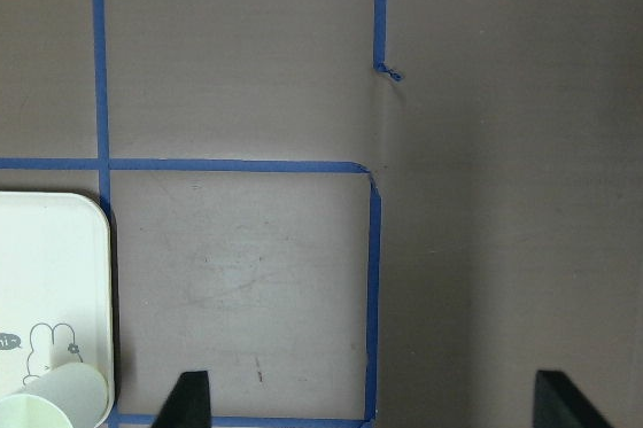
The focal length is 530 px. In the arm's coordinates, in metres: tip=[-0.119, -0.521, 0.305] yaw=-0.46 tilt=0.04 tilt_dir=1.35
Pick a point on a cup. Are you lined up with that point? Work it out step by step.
Cup: pixel (43, 423)
Spot straight below the gripper: (356, 230)
Gap right in the picture ≈ -0.282 m
Gap up in the picture ≈ -0.167 m
Picture right, in the arm's axes = (cos(yaw), sin(yaw)) = (cos(-0.46), sin(-0.46)) = (0.896, -0.444)
Picture up, in the arm's axes = (-sin(yaw), cos(yaw)) = (0.444, 0.896)
Move = gap right * picture right + gap up * picture up = -0.282 * (0.896, -0.444) + (-0.167) * (0.444, 0.896) = (-0.327, -0.024) m
Goal = tip + move = (-0.119, -0.521) + (-0.327, -0.024) = (-0.446, -0.545) m
Length of the move = sqrt((-0.327)^2 + (-0.024)^2) = 0.328 m
Lined up (within 0.02 m)? 0.328 >= 0.02, so no
